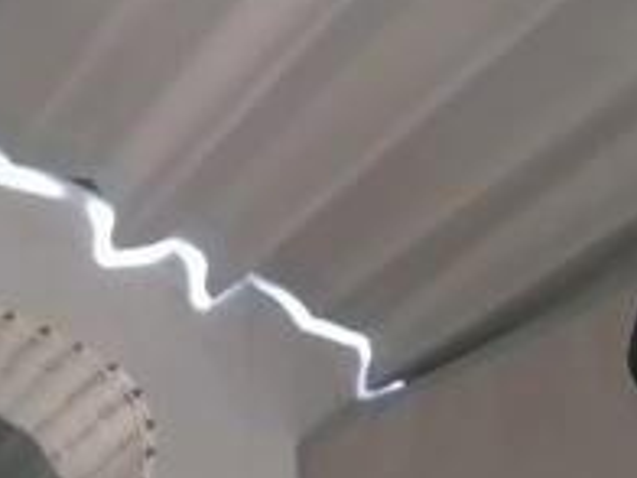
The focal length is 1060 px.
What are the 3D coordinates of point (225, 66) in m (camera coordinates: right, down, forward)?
(-0.138, -0.245, 1.510)

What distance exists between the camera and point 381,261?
5.954 ft

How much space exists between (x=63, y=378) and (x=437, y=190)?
826 millimetres

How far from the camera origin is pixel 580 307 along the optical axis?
1.54 metres

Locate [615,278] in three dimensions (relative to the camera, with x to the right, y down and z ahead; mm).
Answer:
(440, 60, 1671)

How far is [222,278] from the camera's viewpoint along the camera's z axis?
5.868ft

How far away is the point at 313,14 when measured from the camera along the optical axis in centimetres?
142.8

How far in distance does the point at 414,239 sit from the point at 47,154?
61.3 centimetres

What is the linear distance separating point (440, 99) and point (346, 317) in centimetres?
54.4

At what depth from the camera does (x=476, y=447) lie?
5.084 ft

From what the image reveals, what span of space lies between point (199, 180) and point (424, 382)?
1.547 ft

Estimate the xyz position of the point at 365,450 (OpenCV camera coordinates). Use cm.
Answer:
(6.9, 33.6, 169.3)

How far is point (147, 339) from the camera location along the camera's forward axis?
5.421ft

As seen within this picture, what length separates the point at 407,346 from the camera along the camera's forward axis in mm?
1927

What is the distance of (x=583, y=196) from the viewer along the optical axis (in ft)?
5.54

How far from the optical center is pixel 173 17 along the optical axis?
1461 millimetres
